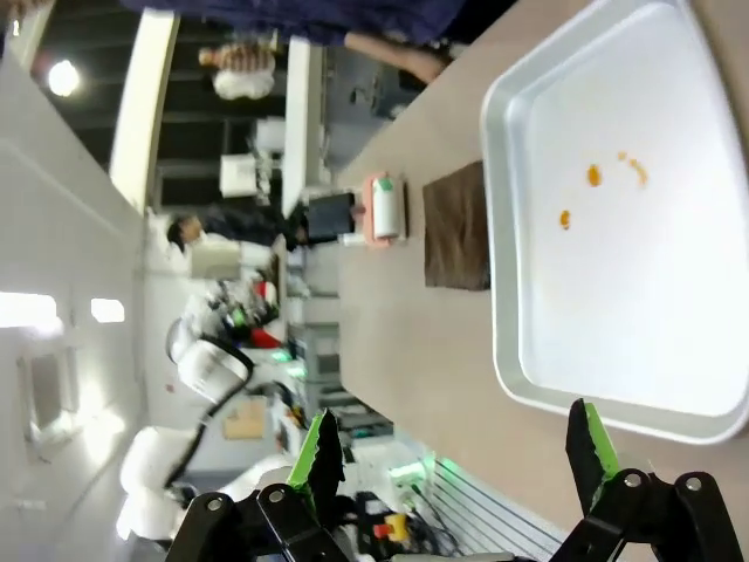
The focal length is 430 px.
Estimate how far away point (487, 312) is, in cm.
50.9
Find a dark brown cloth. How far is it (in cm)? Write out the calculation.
Position in the image: (457, 237)
Edges: (454, 172), (457, 289)
Apparent span = √((457 − 454)² + (289 − 172)²) = 117 px
Physical span ≈ 15.9 cm
Depth = focal length × physical span / apparent span = 430 × 15.9 / 117 = 58.4 cm
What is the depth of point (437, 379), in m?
0.636
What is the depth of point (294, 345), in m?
2.679
